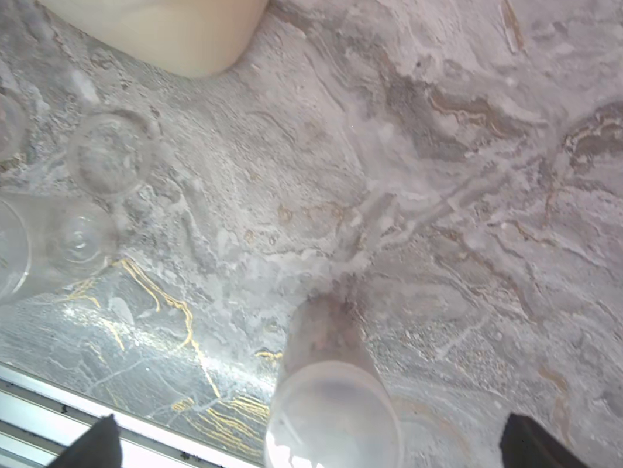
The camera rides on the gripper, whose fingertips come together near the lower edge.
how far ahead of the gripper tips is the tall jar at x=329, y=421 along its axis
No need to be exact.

4 cm.

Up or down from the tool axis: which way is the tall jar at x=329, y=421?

Down.

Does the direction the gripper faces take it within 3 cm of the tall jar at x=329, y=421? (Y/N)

N.

